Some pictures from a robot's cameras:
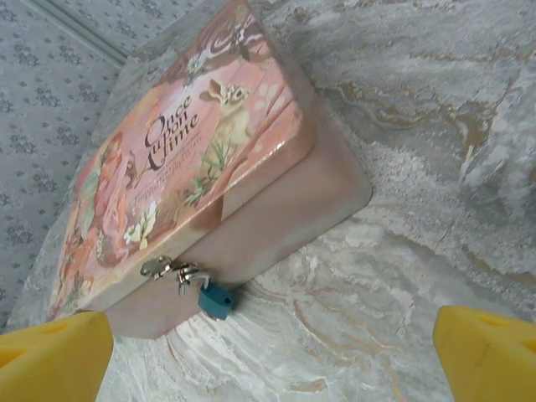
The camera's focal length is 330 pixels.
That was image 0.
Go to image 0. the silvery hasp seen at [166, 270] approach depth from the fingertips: 90 mm
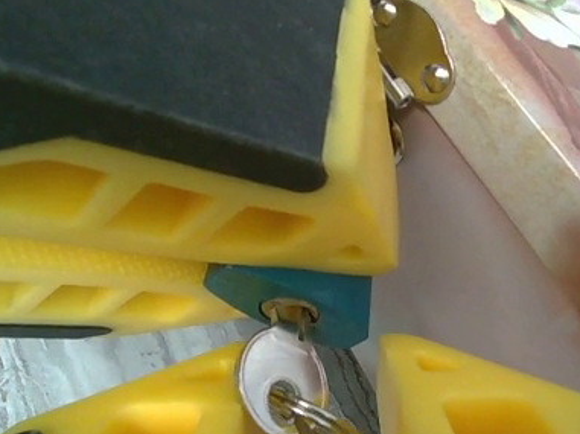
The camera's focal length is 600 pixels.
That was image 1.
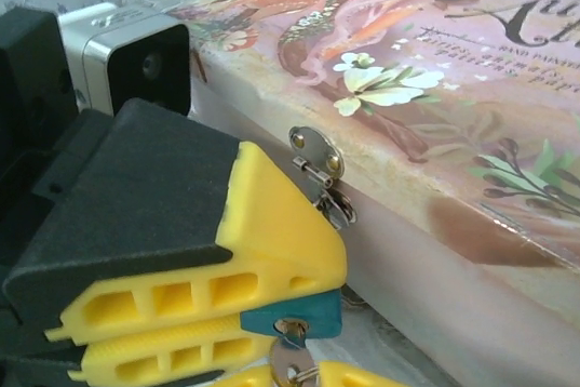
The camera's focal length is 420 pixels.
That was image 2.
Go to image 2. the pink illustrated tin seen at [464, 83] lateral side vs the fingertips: right
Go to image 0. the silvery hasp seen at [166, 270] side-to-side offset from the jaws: left: 62 mm
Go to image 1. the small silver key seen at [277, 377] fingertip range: 19 mm
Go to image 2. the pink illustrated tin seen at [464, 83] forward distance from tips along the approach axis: 55 mm
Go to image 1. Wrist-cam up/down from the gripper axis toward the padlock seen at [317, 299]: up
